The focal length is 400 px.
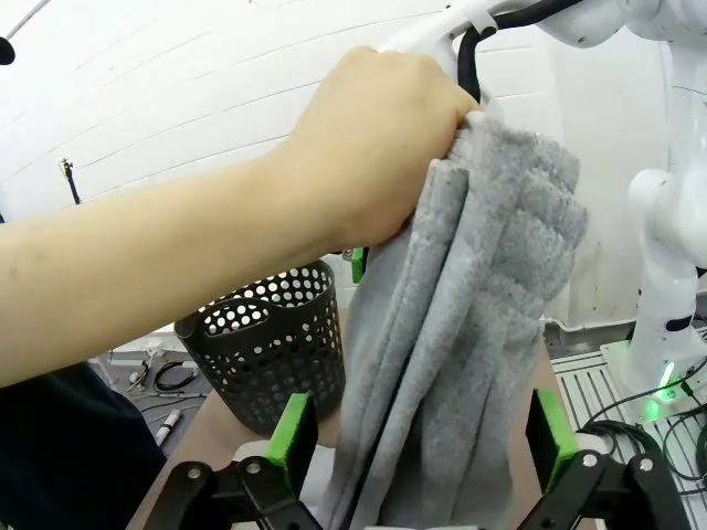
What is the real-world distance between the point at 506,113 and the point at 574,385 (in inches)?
48.49

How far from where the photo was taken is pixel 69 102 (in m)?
1.704

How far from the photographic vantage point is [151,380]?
210.3cm

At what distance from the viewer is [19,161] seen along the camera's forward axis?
1.909 metres

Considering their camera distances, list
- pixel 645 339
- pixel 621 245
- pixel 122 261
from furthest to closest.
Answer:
pixel 621 245 → pixel 645 339 → pixel 122 261

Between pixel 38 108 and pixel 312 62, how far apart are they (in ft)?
5.756

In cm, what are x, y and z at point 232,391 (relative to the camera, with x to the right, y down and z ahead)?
(-16.1, 16.2, 50.2)

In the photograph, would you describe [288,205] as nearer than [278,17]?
Yes

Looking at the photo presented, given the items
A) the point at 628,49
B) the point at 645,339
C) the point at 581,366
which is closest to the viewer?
the point at 645,339

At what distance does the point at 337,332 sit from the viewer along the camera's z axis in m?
0.590

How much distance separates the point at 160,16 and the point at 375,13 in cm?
101.5

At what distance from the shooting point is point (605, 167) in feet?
4.936

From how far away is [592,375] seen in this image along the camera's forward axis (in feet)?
2.256

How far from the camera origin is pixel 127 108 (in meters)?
1.696

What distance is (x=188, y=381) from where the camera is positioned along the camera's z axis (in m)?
2.023

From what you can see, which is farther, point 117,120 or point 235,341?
point 117,120

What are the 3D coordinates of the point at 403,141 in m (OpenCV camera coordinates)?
(0.018, -0.046, 0.138)

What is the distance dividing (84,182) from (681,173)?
2.555 meters

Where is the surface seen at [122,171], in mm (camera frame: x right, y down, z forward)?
(-1238, -531, 1855)

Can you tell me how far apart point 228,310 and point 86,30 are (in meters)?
2.025

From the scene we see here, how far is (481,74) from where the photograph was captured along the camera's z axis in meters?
1.462

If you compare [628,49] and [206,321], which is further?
[628,49]

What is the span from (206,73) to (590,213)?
1878 mm
